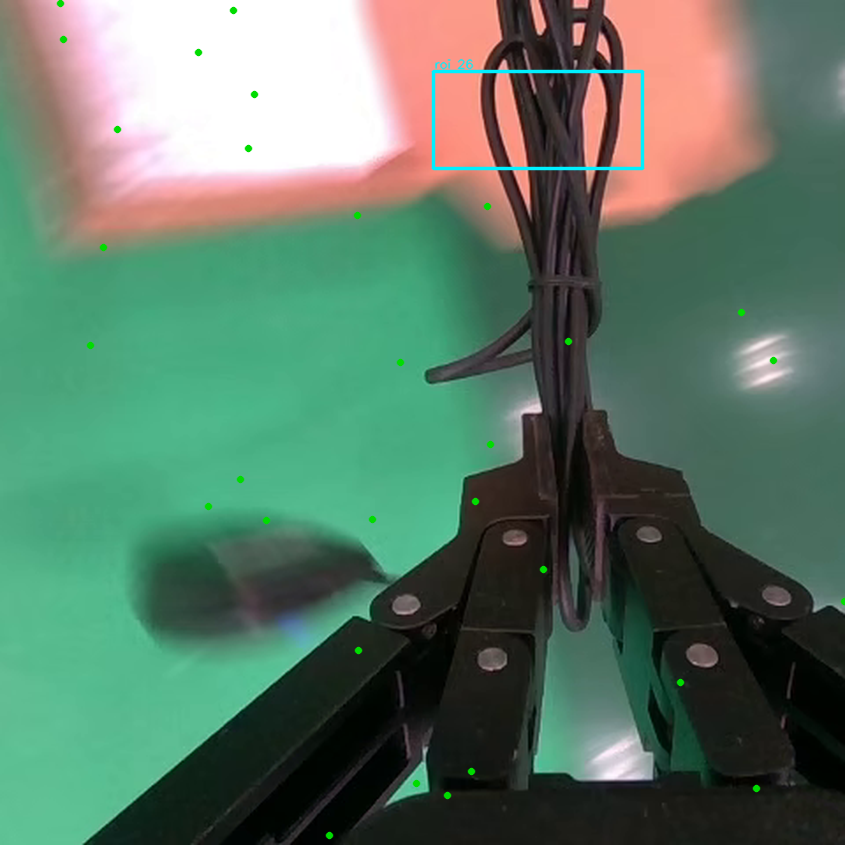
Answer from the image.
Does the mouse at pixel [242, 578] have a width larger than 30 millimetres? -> yes
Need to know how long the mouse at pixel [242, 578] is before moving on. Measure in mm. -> 122 millimetres
